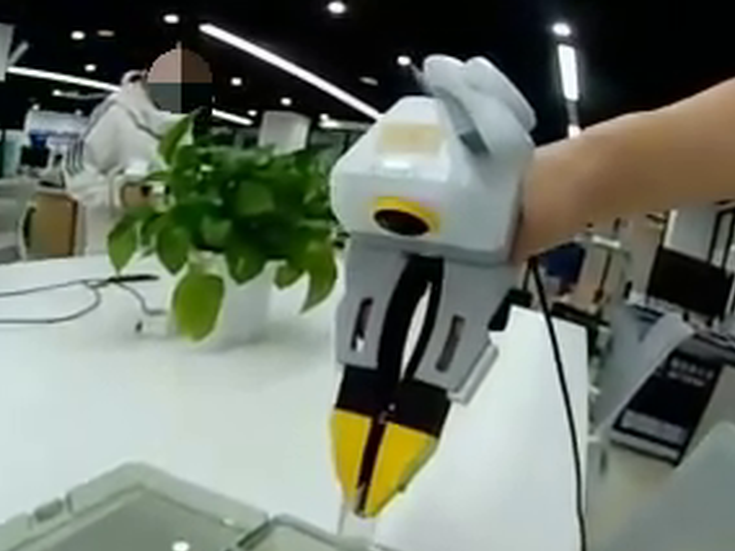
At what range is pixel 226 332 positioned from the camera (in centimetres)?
72.3

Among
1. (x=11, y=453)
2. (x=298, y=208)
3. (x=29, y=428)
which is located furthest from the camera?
(x=298, y=208)

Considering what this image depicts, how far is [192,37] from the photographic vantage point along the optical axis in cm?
500.6

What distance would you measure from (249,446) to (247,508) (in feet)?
0.535

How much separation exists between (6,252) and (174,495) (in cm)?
287.2

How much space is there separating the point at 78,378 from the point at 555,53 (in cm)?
487.7

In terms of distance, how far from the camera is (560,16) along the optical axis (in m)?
3.877

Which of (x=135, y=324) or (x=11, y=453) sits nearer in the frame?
(x=11, y=453)

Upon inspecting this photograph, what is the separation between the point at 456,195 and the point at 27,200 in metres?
3.079

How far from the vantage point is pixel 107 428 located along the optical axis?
16.98 inches

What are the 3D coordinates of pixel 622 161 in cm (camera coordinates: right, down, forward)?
(14.0, -6.9, 27.7)

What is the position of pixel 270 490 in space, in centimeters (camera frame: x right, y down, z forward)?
(-7.5, 16.3, 39.0)

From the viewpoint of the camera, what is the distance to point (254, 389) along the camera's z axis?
23.39 inches

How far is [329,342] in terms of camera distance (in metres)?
0.856

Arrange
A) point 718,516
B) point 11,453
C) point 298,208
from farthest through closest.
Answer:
point 298,208 > point 11,453 > point 718,516

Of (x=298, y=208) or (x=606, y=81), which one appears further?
(x=606, y=81)

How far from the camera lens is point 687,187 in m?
0.276

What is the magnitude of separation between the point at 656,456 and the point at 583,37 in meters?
3.329

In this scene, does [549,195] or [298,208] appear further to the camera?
[298,208]

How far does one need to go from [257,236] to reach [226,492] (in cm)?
38.8

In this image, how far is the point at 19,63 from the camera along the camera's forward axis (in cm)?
446.7

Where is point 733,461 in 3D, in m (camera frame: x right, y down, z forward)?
(0.244, 0.107, 0.286)

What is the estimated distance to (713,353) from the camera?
2512mm
